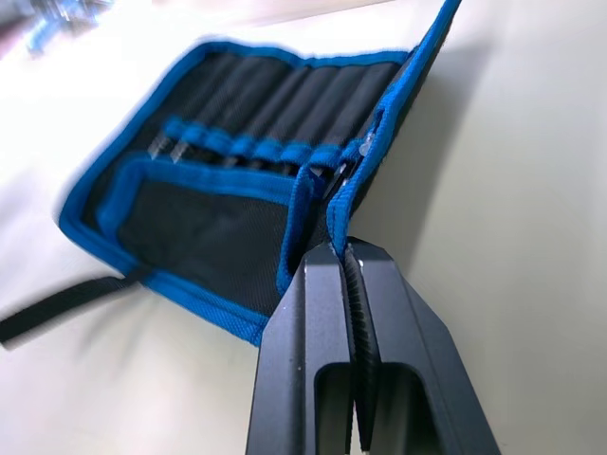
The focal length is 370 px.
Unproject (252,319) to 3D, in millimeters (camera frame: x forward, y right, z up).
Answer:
(136, -18, -34)

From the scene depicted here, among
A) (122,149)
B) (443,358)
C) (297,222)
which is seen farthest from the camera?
(122,149)

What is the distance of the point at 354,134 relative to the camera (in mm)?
169

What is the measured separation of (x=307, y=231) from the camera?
13.4 centimetres

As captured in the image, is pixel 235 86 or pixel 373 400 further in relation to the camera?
pixel 235 86

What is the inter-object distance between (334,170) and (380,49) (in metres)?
0.107

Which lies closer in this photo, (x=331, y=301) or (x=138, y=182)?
(x=331, y=301)

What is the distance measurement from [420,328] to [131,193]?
0.185 meters

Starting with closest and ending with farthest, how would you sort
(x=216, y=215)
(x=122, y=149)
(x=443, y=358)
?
1. (x=443, y=358)
2. (x=216, y=215)
3. (x=122, y=149)

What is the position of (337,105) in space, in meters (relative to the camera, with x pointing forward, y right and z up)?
(0.188, 0.018, 0.060)

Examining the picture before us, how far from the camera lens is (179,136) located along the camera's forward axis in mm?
215

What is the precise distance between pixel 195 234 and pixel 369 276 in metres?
0.122

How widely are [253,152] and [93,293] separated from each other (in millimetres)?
102

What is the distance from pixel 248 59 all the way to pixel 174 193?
107 millimetres

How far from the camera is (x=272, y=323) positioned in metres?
0.066

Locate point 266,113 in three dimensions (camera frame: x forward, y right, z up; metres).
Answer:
(0.205, -0.019, 0.062)

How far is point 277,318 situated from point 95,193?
0.602 feet

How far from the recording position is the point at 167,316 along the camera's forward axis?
0.176 metres

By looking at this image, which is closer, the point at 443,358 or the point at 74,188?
the point at 443,358

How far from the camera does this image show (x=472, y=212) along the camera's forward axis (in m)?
0.141

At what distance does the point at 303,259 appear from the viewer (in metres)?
0.080

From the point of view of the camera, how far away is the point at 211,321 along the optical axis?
0.482ft

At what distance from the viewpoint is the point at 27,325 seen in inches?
6.71
